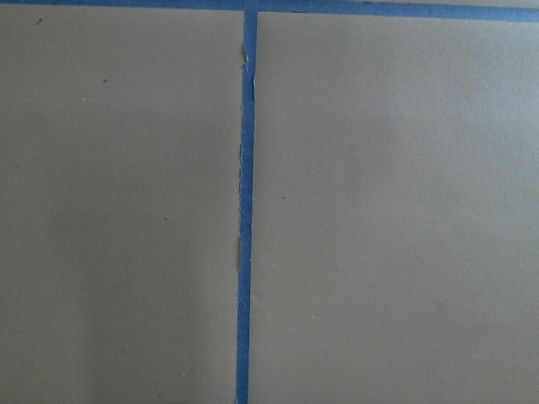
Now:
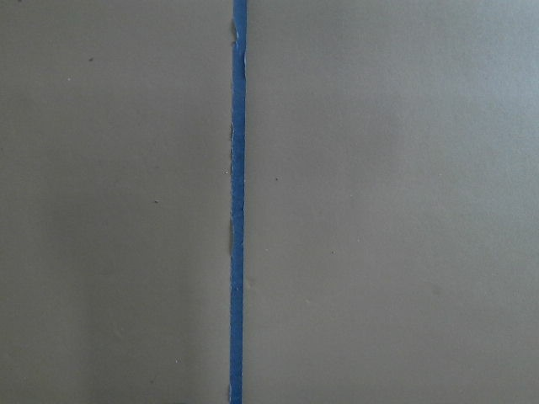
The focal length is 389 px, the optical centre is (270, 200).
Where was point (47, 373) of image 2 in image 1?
[57, 385]
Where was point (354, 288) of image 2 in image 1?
[359, 304]
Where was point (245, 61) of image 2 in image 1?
[254, 83]
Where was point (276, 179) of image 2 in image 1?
[283, 197]
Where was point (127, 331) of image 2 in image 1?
[136, 344]
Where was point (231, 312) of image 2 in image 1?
[238, 327]
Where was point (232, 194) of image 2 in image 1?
[240, 211]
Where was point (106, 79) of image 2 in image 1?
[120, 100]
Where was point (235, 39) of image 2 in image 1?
[245, 62]
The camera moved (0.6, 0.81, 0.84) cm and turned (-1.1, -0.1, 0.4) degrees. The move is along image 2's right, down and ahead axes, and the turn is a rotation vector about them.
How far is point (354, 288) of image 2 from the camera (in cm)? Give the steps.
In image 1: (359, 304)
Lens distortion: small
Without the rotation = (359, 304) rotated by (1.1, 0.1, -0.4) degrees = (360, 295)
Parallax in y = 295 - 288 = 7 px, too small to triangulate
Depth ≈ 31.0 cm
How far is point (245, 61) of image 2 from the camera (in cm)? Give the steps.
In image 1: (254, 83)
Lens distortion: small
Without the rotation = (254, 83) rotated by (1.1, 0.1, -0.4) degrees = (254, 75)
Parallax in y = 75 - 61 = 14 px
Pixels from centre = 75 - 200 = -125 px
Depth = (focal length * move down - pixels from centre * move ahead) / parallax = (389 * 0.81 - (-125) * 0.84) / 14 = (315.09 - (-105)) / 14 = 420.09 / 14 = 30.0 cm
